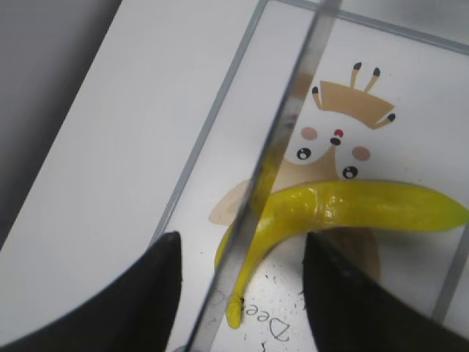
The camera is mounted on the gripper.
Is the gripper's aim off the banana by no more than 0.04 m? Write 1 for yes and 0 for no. 0
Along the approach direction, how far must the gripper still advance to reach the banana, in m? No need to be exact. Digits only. 0.13
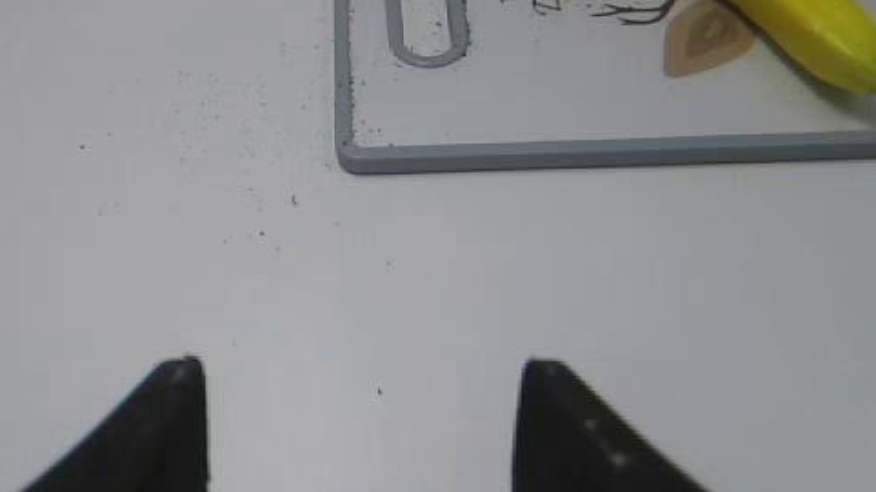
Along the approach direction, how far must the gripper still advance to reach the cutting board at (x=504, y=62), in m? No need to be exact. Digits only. 0.34
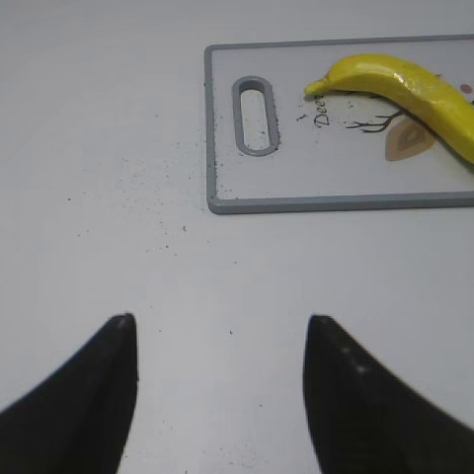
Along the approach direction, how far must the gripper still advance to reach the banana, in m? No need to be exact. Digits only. 0.37
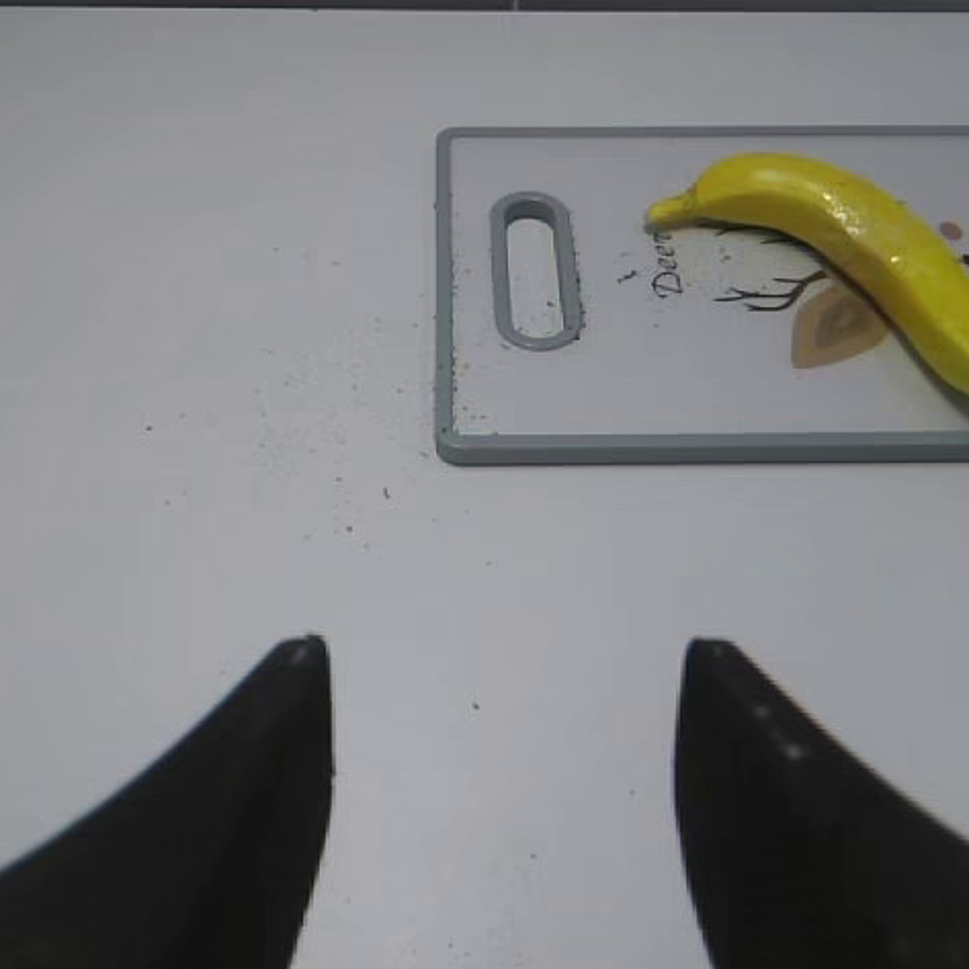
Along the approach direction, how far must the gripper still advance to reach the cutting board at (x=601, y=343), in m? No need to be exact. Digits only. 0.34
